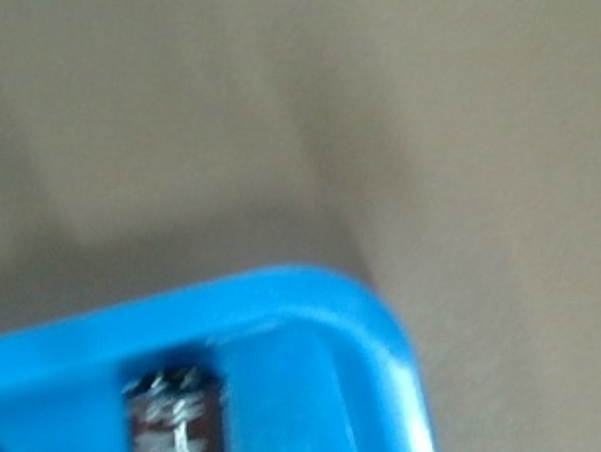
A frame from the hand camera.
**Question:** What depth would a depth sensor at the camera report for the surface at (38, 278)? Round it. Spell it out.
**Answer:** twenty-four centimetres

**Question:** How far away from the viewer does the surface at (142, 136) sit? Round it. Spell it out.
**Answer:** twenty-three centimetres

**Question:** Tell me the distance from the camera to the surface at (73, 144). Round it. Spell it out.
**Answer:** twenty-three centimetres

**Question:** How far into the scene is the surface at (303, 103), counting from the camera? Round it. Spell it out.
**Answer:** twenty-three centimetres

